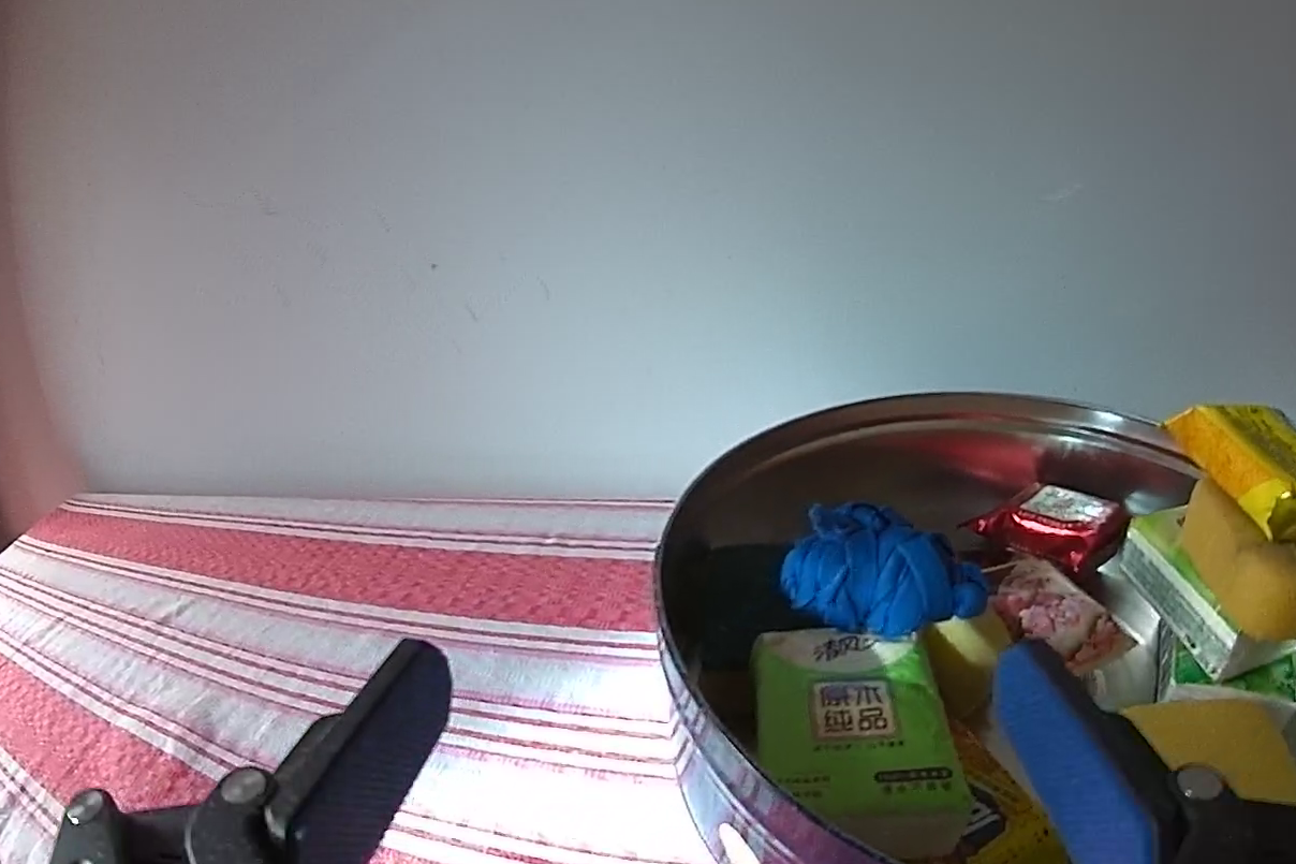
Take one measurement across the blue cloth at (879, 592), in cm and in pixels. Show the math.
Actual size ≈ 3.6 cm
Edges: (860, 631), (913, 527)
Apparent size = √((913 − 860)² + (631 − 527)²) = 117 px
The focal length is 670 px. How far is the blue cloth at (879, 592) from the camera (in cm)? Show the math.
Distance = focal length × actual size / apparent size = 670 × 3.6 / 117 = 20.6 cm
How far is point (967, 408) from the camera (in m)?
0.28
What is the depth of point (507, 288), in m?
0.32
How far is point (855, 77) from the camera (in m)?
0.25
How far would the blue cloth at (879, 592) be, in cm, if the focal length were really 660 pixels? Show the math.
Distance = focal length × actual size / apparent size = 660 × 3.6 / 117 = 20.3 cm
